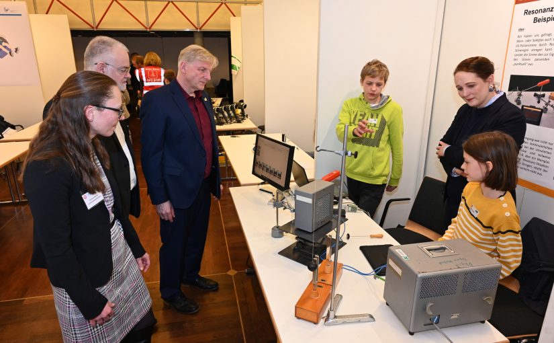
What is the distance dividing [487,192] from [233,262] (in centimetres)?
212

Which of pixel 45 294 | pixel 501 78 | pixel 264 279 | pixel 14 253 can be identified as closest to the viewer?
pixel 264 279

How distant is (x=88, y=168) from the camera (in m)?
1.30

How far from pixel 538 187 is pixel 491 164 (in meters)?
0.69

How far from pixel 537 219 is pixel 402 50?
60.5 inches

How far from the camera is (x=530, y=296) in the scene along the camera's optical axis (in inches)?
69.4

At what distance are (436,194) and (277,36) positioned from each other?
294 cm

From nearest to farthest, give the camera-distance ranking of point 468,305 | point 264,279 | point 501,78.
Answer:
1. point 468,305
2. point 264,279
3. point 501,78

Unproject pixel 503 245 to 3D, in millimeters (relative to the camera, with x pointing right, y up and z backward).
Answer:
(1047, -340, -1655)

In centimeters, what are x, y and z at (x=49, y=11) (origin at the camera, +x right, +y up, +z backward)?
(-466, 328, -732)

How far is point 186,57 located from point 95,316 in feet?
4.82

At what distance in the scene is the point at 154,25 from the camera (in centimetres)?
782

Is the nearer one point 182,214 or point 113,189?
point 113,189

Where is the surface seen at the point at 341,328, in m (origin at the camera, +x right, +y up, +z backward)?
(0.24, -0.58, -1.33)

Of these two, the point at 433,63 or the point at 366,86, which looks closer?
the point at 366,86

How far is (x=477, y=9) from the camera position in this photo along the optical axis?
2.47m

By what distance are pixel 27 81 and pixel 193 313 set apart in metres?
5.47

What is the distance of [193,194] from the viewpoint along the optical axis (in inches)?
89.4

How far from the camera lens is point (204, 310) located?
253 cm

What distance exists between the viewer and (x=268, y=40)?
451 cm

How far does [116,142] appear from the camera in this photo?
1.74 meters

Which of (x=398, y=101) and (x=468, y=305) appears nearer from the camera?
(x=468, y=305)

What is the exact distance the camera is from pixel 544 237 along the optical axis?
185cm
